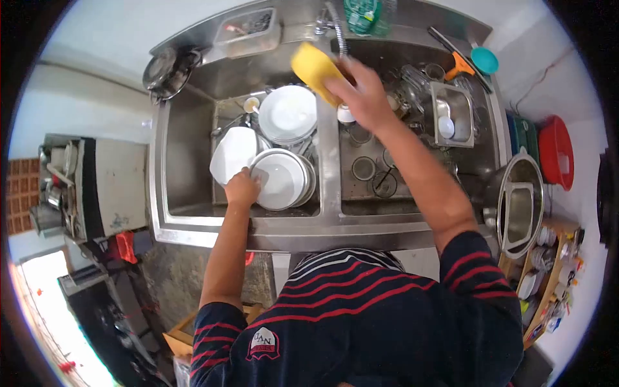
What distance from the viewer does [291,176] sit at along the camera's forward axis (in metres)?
0.605

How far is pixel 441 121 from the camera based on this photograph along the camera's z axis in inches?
19.67

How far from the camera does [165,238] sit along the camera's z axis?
0.515m

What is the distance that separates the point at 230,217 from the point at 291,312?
28.3cm

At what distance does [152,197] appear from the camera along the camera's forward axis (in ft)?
1.677

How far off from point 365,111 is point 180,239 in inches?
23.88

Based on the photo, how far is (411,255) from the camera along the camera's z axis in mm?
1363

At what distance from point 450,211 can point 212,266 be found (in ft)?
1.557

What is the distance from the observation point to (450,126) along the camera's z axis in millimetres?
490

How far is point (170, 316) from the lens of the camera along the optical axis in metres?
1.698

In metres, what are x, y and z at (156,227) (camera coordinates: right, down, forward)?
(-0.524, 0.102, 0.519)

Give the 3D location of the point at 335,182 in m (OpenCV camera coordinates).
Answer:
(0.056, -0.036, 0.453)

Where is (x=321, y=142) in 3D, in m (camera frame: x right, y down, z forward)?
(0.026, -0.131, 0.455)

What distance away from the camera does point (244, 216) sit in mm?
461

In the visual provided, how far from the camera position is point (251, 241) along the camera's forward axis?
51.6 centimetres

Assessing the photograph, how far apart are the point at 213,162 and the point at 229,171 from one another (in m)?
0.081
